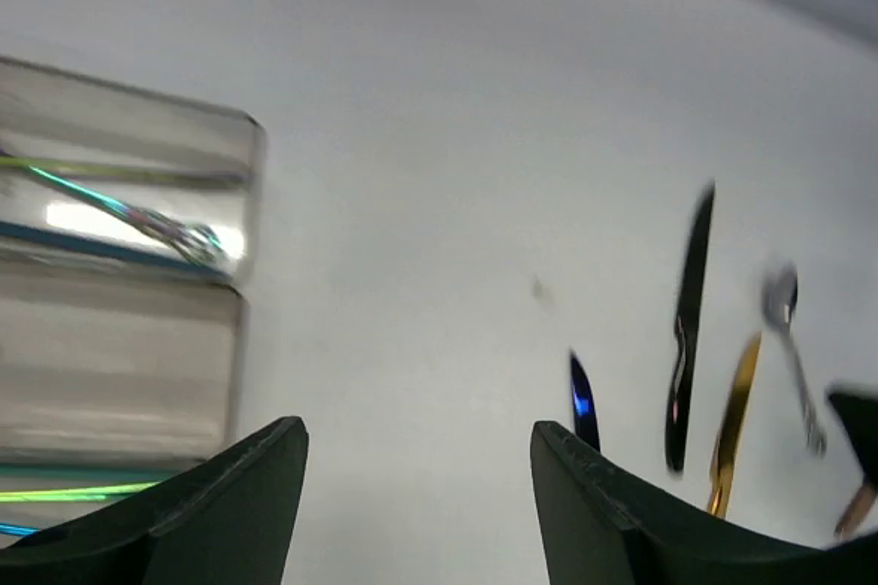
Quick one: fingertip distance to the iridescent utensil at (x=132, y=214)? No need to be exact.
Answer:
Estimated at 22 cm.
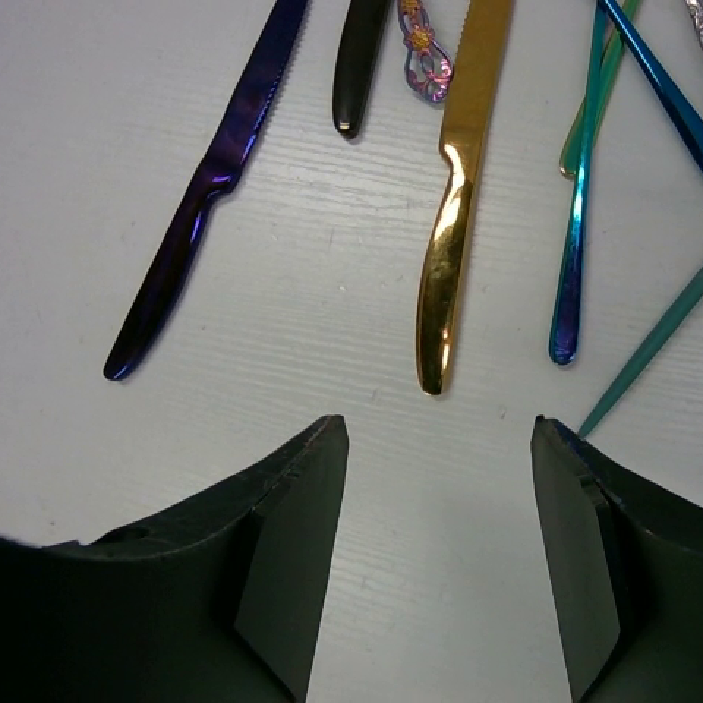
Quick one: fingertip distance to the blue knife at (x=207, y=183)? No need to be exact.
Answer:
Estimated at 18 cm.
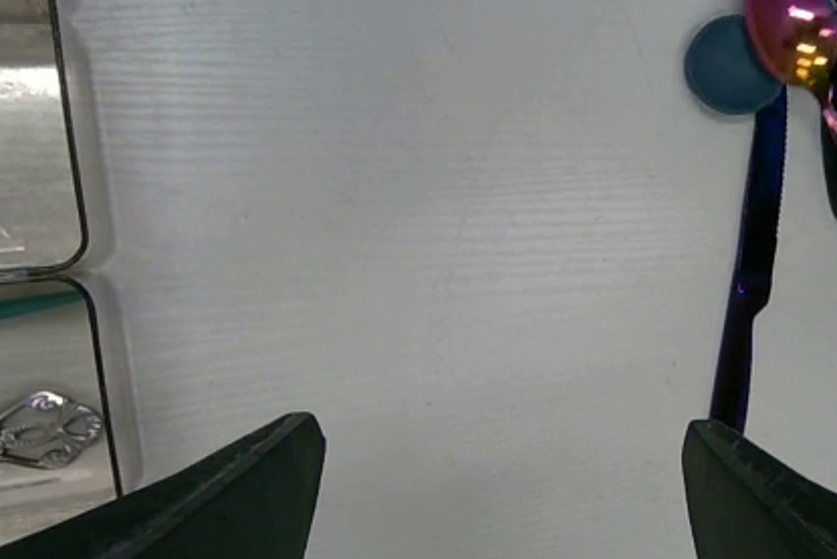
Quick one: fingertip distance to the tray at (x=85, y=233)? No need to be exact.
Answer:
Estimated at 18 cm.
